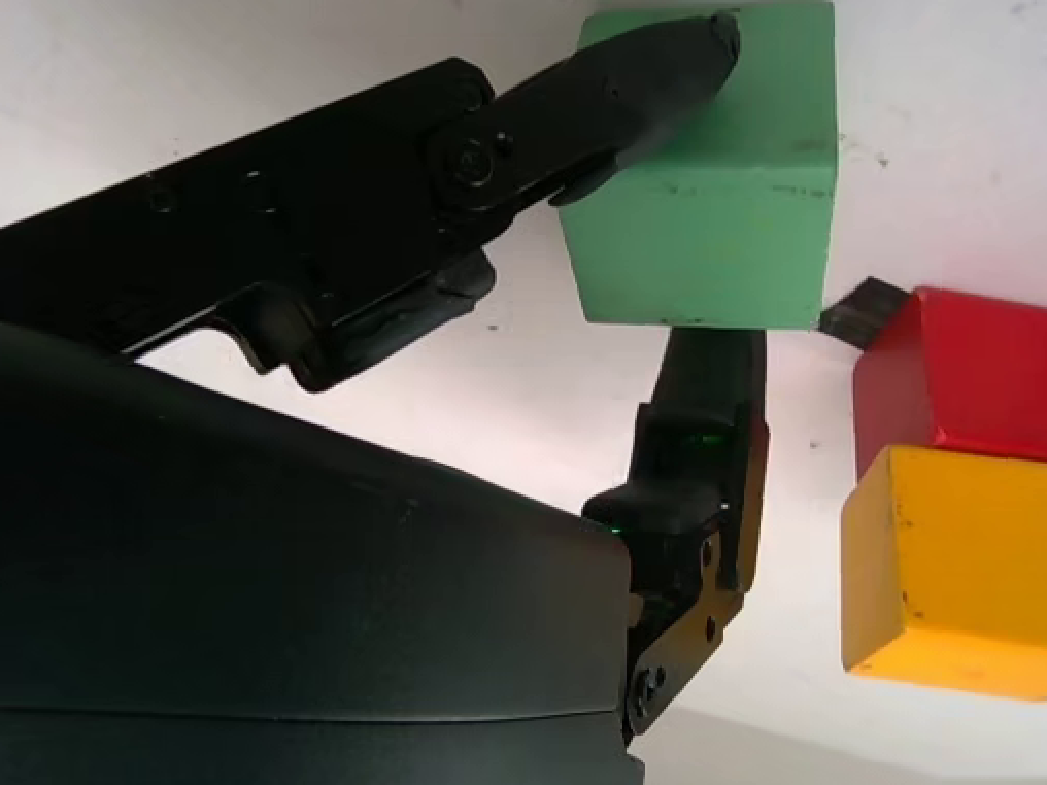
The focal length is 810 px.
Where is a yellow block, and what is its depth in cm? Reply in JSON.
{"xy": [984, 586], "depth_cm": 17.5}
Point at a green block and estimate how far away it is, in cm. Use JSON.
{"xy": [707, 235], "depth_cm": 14.2}
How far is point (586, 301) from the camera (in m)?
0.157
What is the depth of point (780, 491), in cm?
34.1
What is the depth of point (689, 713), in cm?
77.6
